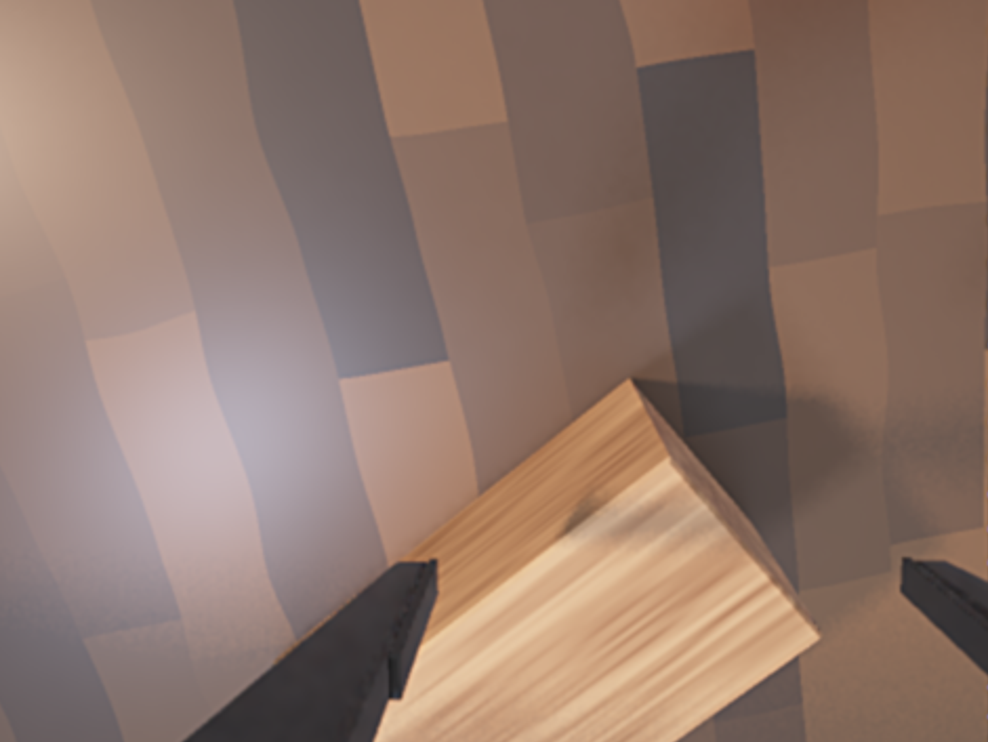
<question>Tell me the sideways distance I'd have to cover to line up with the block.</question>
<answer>0.6 in left.</answer>
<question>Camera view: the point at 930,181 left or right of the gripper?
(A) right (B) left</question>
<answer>(A)</answer>
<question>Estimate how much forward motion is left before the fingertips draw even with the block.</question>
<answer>1.0 in.</answer>
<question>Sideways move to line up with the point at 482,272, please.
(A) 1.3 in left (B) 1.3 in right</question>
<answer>(A)</answer>
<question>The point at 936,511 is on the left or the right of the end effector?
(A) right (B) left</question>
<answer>(A)</answer>
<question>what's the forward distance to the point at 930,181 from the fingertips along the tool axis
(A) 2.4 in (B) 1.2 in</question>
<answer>(A)</answer>
